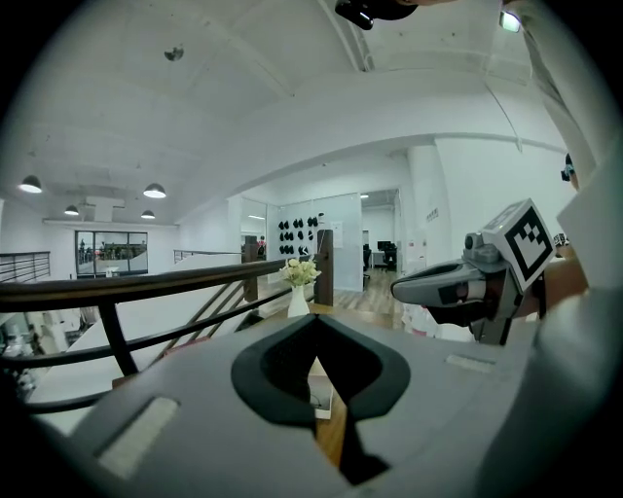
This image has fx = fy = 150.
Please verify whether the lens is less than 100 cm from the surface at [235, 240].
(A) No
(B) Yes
A
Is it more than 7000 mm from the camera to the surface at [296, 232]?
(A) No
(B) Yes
A
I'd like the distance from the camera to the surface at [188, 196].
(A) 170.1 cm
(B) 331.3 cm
B
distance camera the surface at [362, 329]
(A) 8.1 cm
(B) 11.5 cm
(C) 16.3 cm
A
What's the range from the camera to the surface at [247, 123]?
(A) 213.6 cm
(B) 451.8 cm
A
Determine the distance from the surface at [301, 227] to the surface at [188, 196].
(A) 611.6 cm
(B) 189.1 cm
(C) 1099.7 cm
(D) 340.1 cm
D
